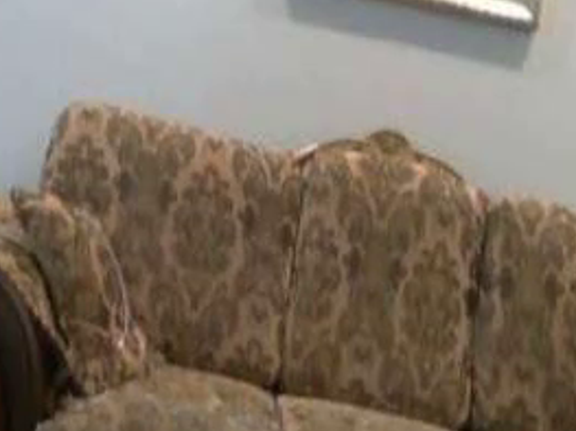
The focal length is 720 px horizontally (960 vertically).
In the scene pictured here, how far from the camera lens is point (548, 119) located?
236.3cm

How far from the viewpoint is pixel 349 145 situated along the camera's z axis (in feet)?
7.136

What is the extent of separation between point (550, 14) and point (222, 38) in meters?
1.011

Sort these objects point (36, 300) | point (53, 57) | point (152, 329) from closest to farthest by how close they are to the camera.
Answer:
point (36, 300)
point (152, 329)
point (53, 57)

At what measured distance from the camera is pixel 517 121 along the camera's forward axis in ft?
7.734

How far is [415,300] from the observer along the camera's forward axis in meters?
2.013

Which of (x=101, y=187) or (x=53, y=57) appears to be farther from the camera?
(x=53, y=57)

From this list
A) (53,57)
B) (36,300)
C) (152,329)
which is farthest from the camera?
(53,57)

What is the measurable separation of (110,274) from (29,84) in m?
0.797

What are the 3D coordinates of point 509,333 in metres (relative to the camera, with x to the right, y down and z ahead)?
(0.591, 0.245, 2.017)

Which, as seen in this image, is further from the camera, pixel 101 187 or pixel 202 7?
pixel 202 7

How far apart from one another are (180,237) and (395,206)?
603 millimetres

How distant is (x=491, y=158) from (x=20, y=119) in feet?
4.916

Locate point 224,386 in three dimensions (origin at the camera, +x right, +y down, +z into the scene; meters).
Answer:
(-0.164, 0.324, 1.777)

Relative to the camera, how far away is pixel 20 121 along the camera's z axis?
7.294 feet

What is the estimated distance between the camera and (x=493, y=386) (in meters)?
1.993

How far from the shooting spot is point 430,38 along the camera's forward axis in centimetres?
234.1

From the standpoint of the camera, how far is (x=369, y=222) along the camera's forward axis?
2037 mm

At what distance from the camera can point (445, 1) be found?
2.321 metres

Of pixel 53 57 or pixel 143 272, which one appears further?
pixel 53 57

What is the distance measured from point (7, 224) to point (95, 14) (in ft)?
2.581

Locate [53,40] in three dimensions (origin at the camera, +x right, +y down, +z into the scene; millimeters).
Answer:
(-752, -422, 2231)

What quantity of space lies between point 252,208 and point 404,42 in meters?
0.683
